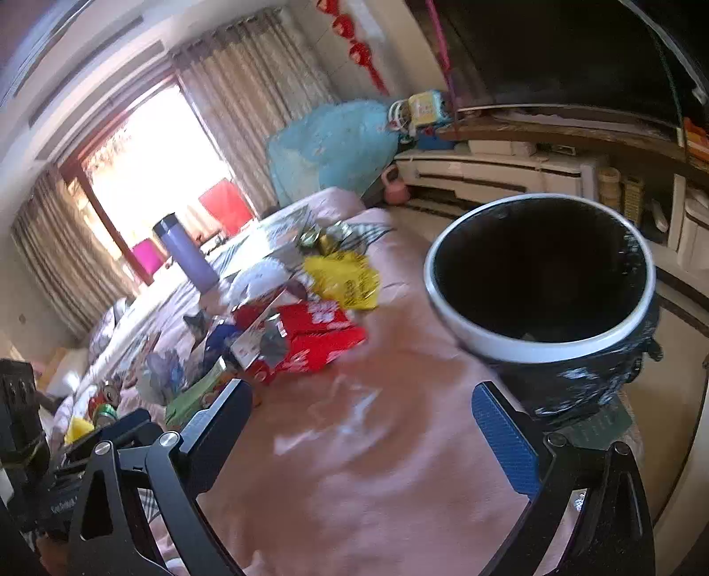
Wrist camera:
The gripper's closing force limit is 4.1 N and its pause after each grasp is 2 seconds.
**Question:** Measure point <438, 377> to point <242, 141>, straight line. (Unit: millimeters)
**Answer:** Point <438, 377> and point <242, 141> are 2565 millimeters apart.

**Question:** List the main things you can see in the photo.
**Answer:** Table, wrappers, bin, tumbler, curtains, window, dark screen, gripper jaws

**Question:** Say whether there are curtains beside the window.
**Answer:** Yes, there are curtains beside the window.

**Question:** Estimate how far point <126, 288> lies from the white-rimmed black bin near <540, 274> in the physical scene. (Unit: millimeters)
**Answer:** In the real scene, the white-rimmed black bin near <540, 274> and point <126, 288> are separated by 3030 millimeters, point to point.

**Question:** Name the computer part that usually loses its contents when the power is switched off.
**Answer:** RAM

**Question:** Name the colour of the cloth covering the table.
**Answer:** The cloth covering the table is pink.

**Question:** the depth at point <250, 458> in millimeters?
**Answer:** The camera depth at point <250, 458> is 182 millimeters.

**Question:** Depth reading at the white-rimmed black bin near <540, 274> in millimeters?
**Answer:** The depth of the white-rimmed black bin near <540, 274> is 266 millimeters.

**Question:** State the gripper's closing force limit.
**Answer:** 4.1 N

